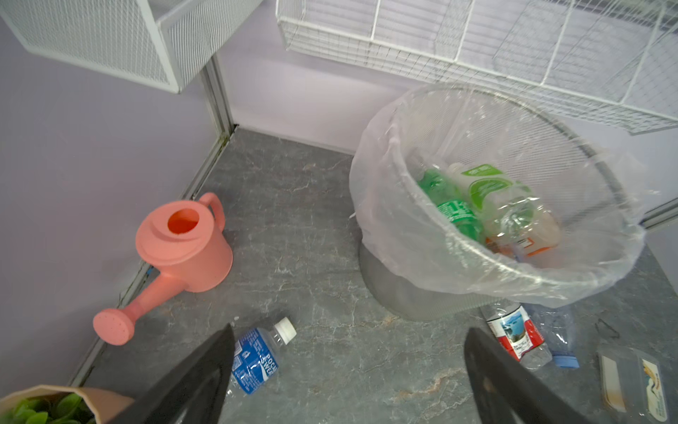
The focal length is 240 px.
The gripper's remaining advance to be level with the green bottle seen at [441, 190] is 22.2 cm.
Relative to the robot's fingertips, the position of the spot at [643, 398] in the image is lower.
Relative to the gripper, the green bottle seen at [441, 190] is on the right.
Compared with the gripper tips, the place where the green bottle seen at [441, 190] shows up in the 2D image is higher.
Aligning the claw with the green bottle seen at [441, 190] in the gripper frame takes 12.8 cm right and 3.1 cm down.
